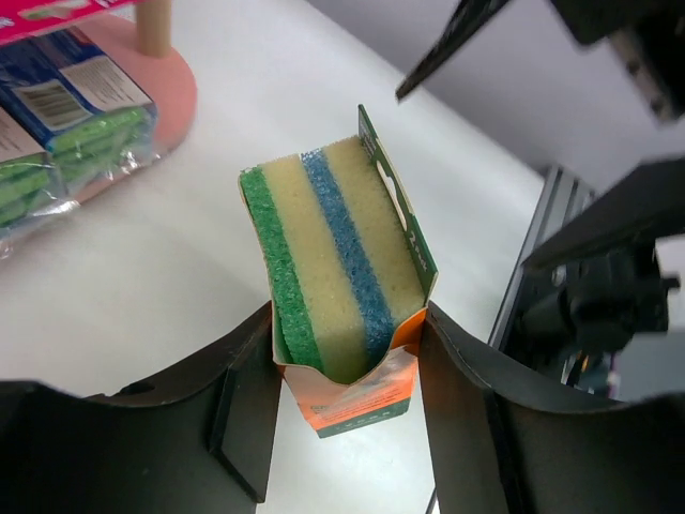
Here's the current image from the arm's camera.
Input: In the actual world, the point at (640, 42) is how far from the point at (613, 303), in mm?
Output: Straight line: 218 mm.
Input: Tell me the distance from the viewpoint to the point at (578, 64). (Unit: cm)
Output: Estimated at 52.8 cm.
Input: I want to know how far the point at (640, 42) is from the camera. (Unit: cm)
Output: Maybe 17.2 cm.
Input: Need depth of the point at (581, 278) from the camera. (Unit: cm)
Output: Roughly 35.4 cm.
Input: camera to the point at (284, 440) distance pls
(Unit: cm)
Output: Estimated at 30.7 cm.
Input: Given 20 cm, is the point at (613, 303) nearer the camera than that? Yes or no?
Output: no
